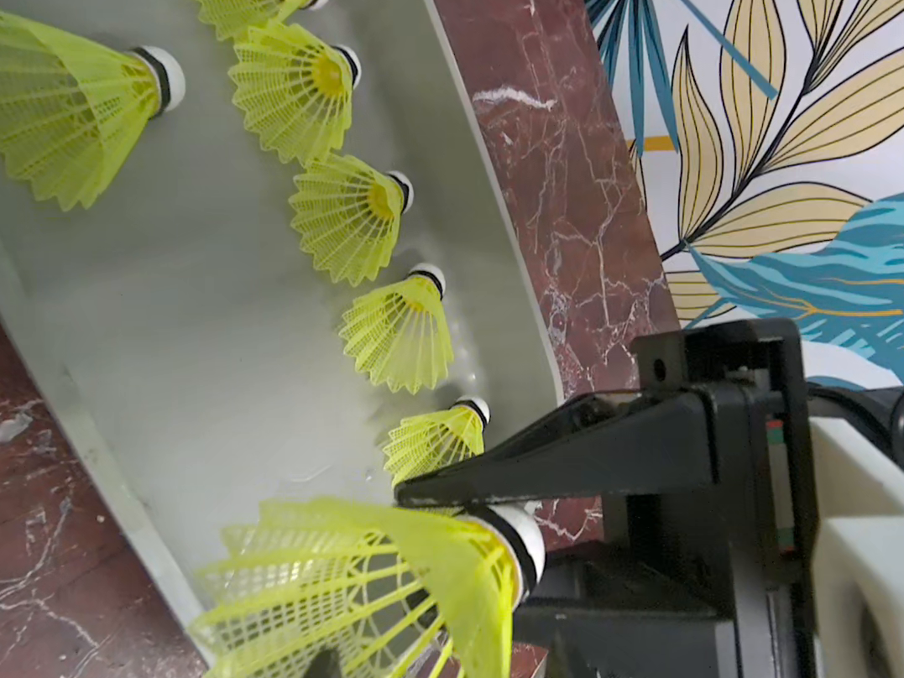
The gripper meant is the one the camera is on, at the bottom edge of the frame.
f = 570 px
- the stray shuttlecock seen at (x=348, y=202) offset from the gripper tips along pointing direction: 26.9 cm
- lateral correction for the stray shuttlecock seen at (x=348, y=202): left
